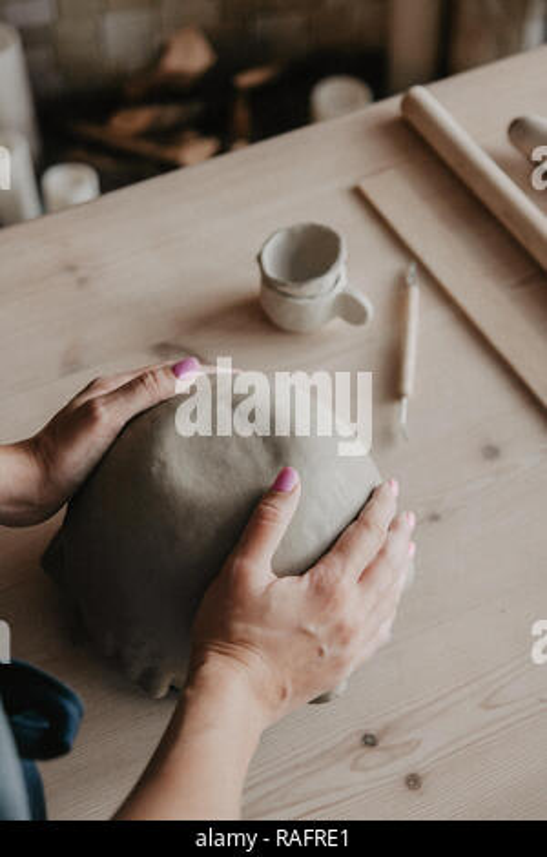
Input: Give your best guess for how wide the white ceramic mug near column 309, row 279 is. (Unit: cm) Digits only.
Output: 9.7
Input: Ignore everything else; how wide is the small wooden clay tool near column 409, row 345? (Unit: cm) Digits only.
Output: 1.0
Input: Between the lump of gray clay near column 186, row 531 and the white ceramic mug near column 309, row 279, how far is it? (Unit: cm) Digits only.
Output: 30.3
Input: depth of the lump of gray clay near column 186, row 531
(Unit: cm) Digits only.
Output: 92.8
